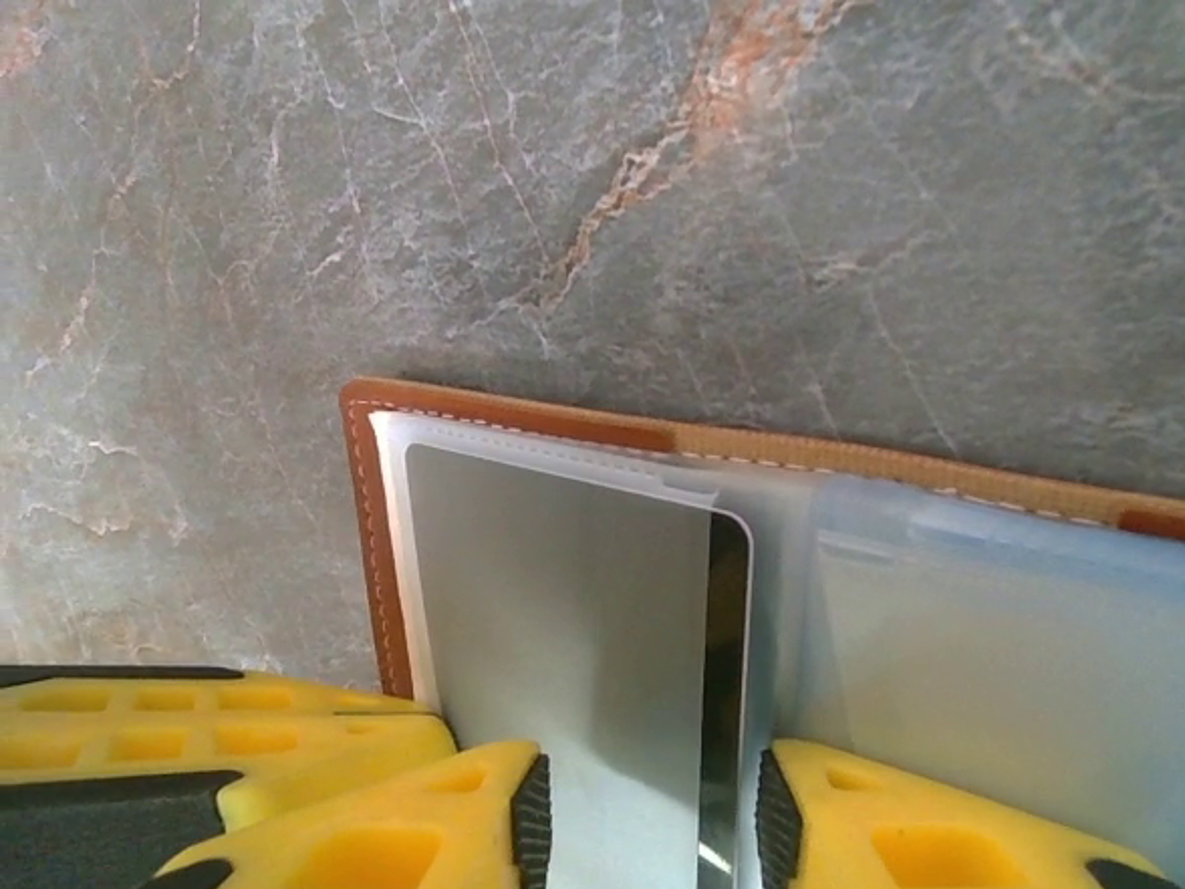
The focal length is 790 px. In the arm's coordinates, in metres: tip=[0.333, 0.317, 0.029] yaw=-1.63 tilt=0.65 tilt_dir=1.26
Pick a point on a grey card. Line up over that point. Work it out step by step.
Grey card: pixel (585, 605)
Going straight down, the gripper lands at: (678, 753)
Gap right in the picture ≈ -0.013 m
Gap up in the picture ≈ 0.016 m
Picture right, in the arm's axes = (cos(yaw), sin(yaw)) = (cos(-1.63), sin(-1.63)) = (-0.059, -0.998)
Picture up, in the arm's axes = (-sin(yaw), cos(yaw)) = (0.998, -0.059)
Move = gap right * picture right + gap up * picture up = -0.013 * (-0.059, -0.998) + 0.016 * (0.998, -0.059) = (0.017, 0.012) m
Goal = tip + move = (0.333, 0.317) + (0.017, 0.012) = (0.350, 0.329) m
Length of the move = sqrt(0.017^2 + 0.012^2) = 0.021 m
Lined up before the move (within 0.02 m)? 0.021 >= 0.02, so no
